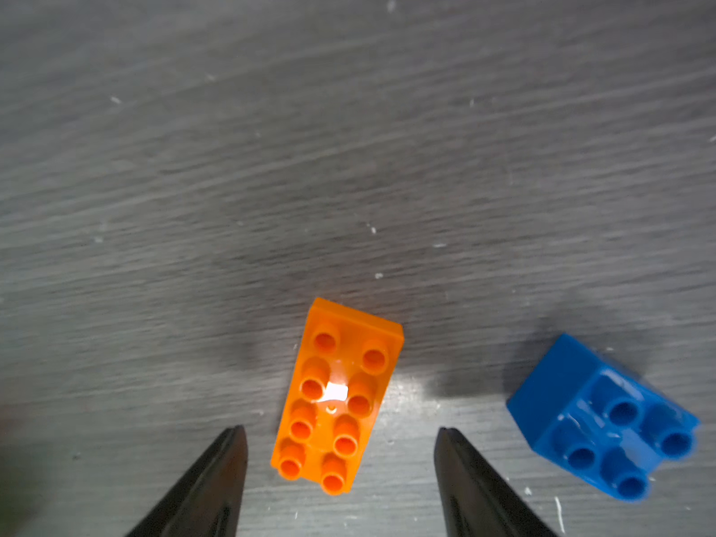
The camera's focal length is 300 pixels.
In this view, are the fingertips located to the right of the small blue brick seen at <596, 422>?
A: Yes
B: No
Answer: B
Toward which side of the frame must the orange lego brick seen at <351, 343> be moved to get to the small blue brick seen at <596, 422>? Pick left or right.
A: right
B: left
Answer: A
